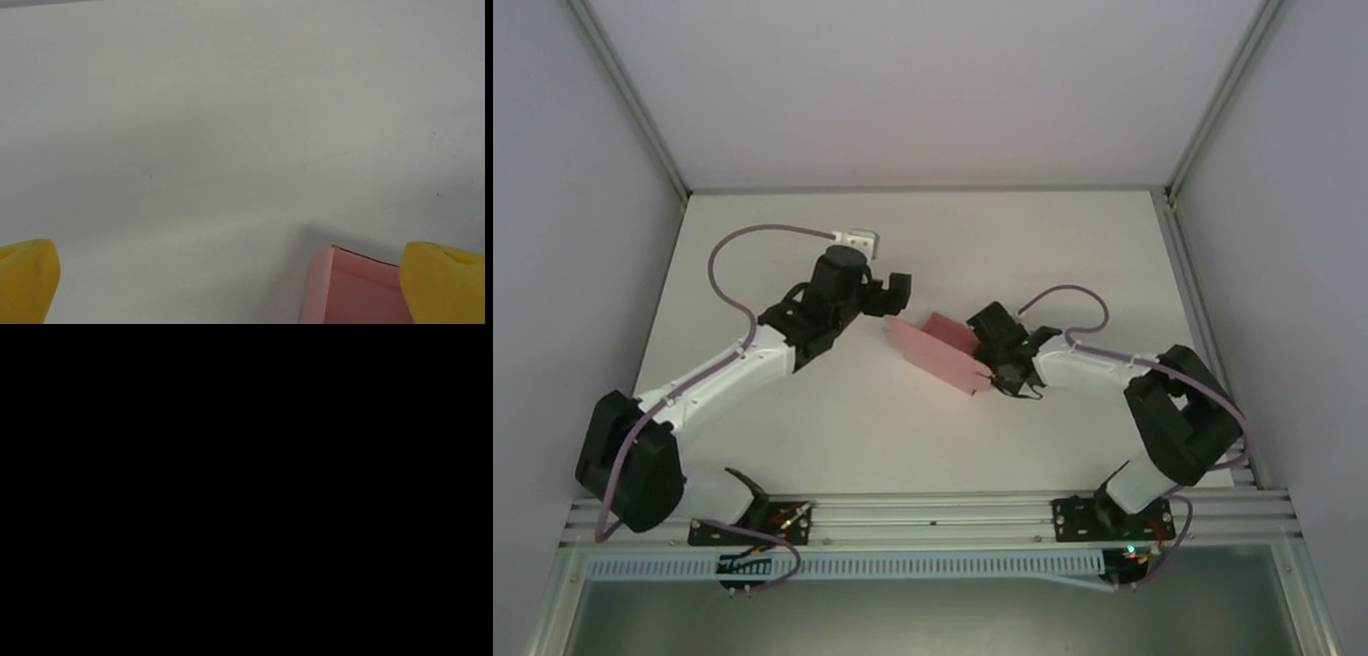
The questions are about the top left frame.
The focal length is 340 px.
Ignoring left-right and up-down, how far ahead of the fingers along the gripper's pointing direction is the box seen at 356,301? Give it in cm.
11.7 centimetres
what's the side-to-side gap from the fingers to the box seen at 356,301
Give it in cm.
right by 10.3 centimetres
